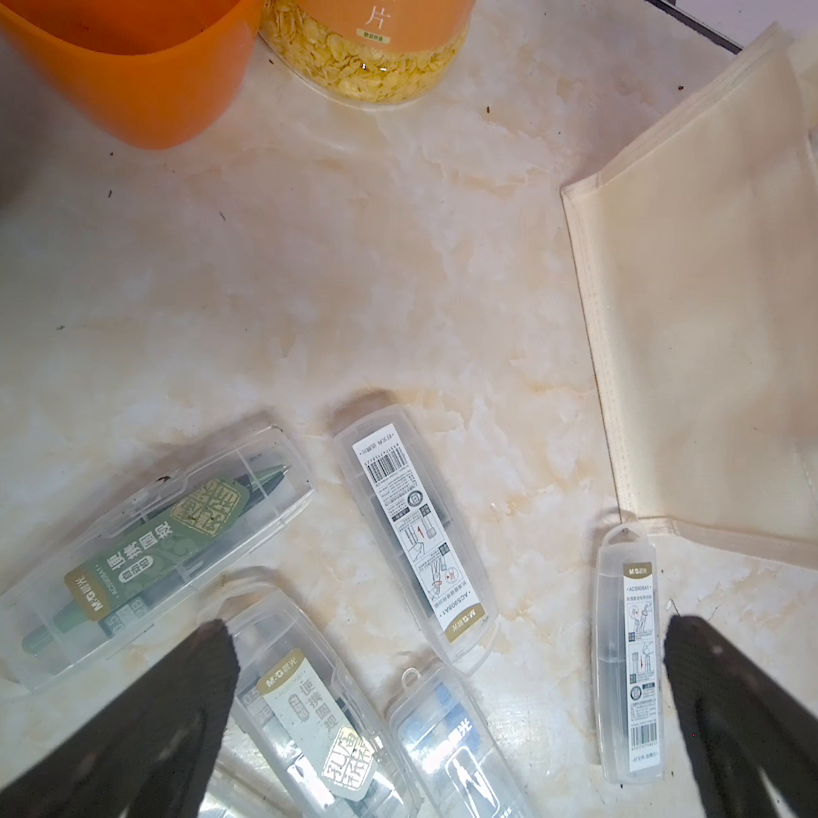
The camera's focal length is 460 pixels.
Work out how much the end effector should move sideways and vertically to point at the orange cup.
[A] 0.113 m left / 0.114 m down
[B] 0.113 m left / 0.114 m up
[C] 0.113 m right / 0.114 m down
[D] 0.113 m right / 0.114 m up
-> [B] 0.113 m left / 0.114 m up
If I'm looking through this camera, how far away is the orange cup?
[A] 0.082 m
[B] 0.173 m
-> [B] 0.173 m
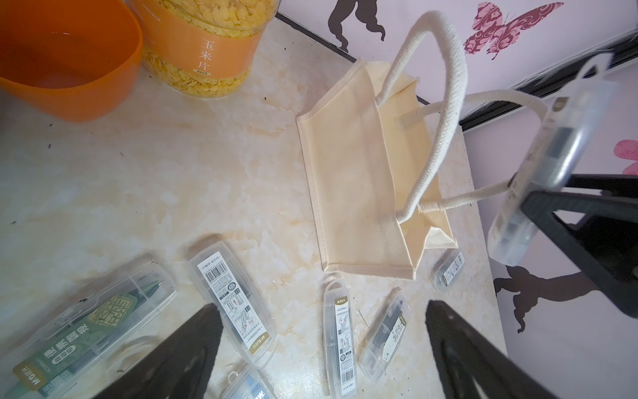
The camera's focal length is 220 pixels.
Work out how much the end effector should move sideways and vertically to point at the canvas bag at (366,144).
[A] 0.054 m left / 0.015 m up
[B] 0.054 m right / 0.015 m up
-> [B] 0.054 m right / 0.015 m up
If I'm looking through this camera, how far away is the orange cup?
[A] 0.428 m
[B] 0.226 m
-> [B] 0.226 m
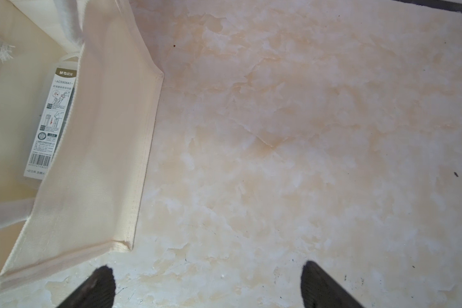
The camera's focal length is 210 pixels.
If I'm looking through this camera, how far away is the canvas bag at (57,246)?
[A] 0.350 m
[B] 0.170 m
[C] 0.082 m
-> [B] 0.170 m
